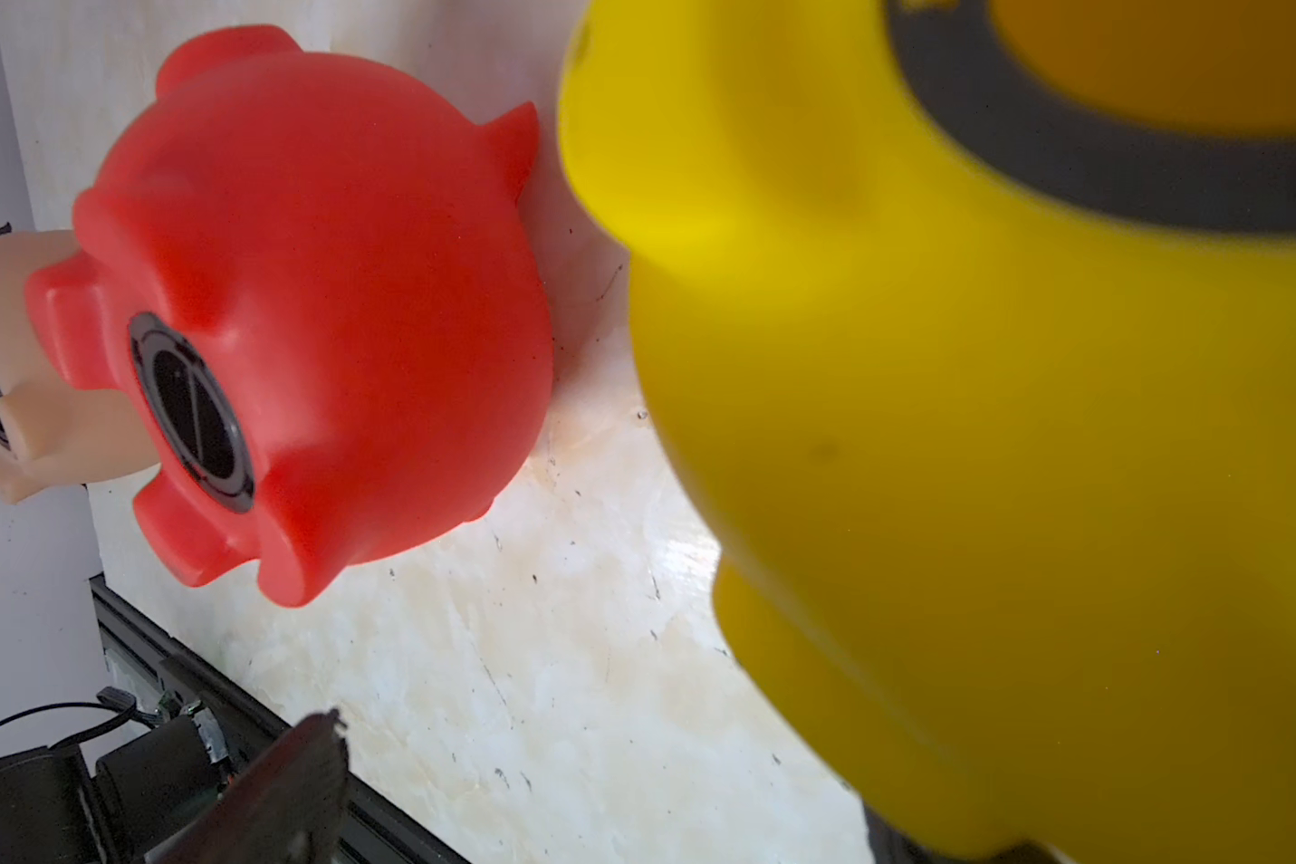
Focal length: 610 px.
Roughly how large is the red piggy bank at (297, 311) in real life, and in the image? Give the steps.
Physical size ≈ 11.6 cm
Edge pixels: (217, 575), (373, 62)
Size in pixels = √((373 − 217)² + (575 − 62)²) = 536 px
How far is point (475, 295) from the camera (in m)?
0.13
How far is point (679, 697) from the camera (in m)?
0.18
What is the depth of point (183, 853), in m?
0.07
